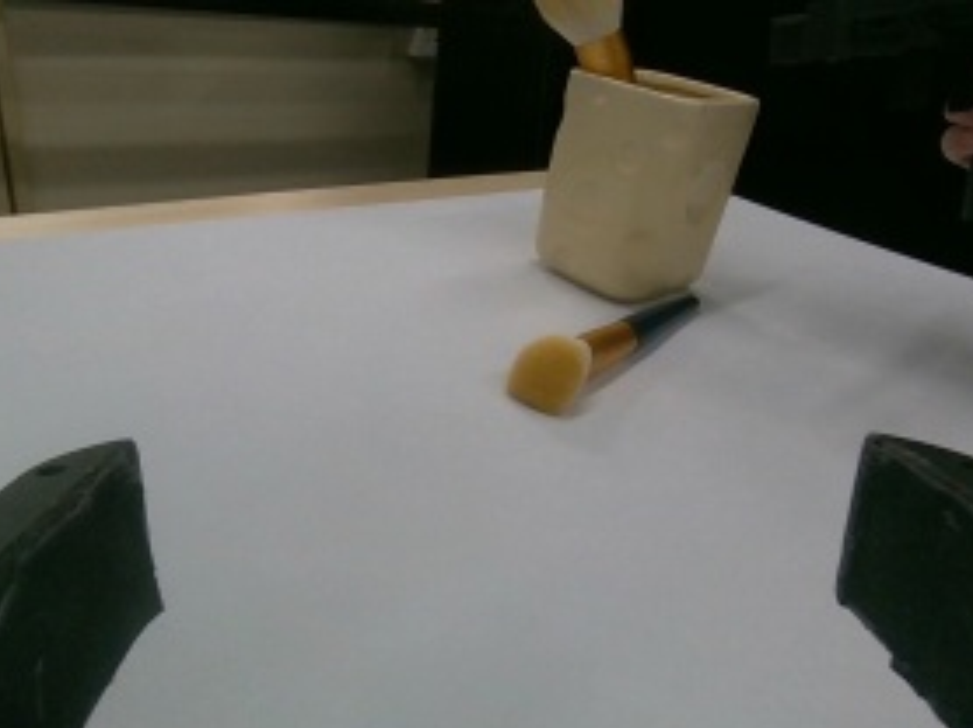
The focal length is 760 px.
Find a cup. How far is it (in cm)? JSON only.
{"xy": [652, 134], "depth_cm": 37.0}
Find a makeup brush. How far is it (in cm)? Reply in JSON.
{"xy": [561, 358], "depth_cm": 30.5}
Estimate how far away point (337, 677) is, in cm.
18.7
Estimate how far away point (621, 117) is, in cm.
37.8
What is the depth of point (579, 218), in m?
0.41
